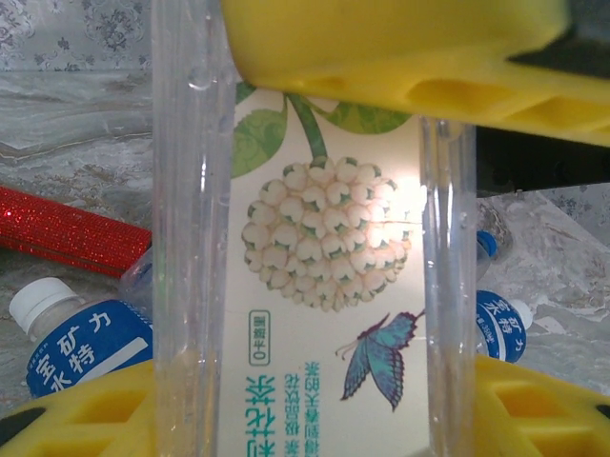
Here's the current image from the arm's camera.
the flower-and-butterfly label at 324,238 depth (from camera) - 57 mm.
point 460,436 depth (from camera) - 66 mm.
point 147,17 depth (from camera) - 462 mm.
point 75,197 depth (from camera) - 311 mm.
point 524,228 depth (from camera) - 481 mm.
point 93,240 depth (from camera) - 251 mm.
